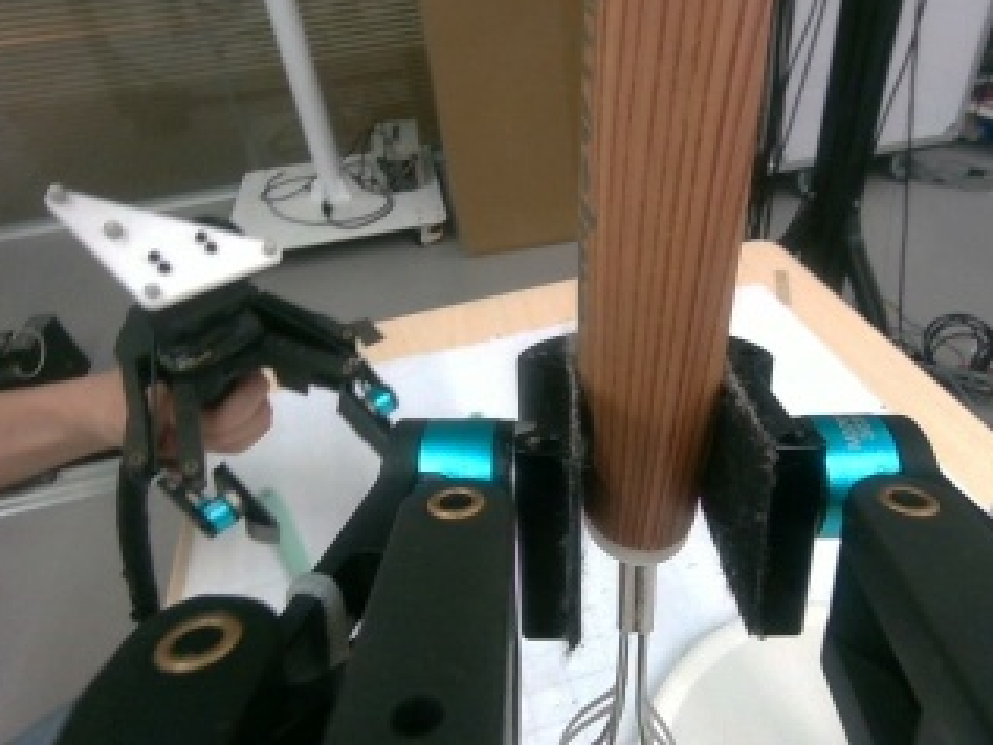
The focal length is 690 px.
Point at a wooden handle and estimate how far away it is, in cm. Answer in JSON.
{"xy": [677, 42], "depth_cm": 6.6}
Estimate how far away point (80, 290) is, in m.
2.036
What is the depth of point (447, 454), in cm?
8.0
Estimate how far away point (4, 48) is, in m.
2.079
